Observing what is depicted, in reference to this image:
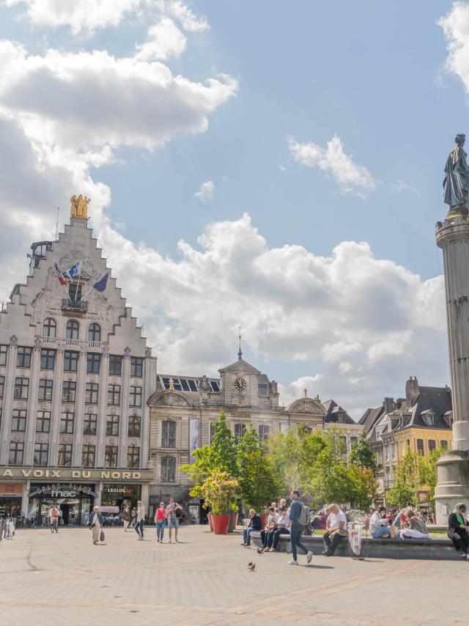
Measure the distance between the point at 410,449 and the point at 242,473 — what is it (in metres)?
35.1

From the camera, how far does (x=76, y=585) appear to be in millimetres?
13672

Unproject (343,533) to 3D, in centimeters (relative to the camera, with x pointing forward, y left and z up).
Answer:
(1862, -299, -606)

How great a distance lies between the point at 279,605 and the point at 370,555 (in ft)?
28.4

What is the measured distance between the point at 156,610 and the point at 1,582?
576cm

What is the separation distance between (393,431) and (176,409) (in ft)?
95.1

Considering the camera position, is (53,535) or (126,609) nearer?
(126,609)

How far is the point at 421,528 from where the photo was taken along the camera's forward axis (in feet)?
62.3

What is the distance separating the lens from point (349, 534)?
17.9 m

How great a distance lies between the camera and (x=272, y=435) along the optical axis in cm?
6512

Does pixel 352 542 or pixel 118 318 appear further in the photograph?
pixel 118 318

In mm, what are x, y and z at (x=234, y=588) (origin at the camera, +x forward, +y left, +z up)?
(12648, 7, -5153)

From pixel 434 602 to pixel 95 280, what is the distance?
184ft

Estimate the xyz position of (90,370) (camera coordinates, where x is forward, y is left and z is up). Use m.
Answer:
(61.56, 13.09, -5.23)

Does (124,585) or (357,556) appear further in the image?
(357,556)

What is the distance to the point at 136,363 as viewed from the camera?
6375cm

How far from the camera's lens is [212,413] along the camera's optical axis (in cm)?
6519

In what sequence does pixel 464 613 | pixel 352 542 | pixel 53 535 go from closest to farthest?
pixel 464 613
pixel 352 542
pixel 53 535

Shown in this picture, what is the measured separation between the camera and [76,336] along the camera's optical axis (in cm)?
6178

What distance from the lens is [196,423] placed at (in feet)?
211

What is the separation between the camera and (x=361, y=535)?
18.2 m

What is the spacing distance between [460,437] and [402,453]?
179 ft

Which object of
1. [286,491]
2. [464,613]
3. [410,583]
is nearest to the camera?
[464,613]
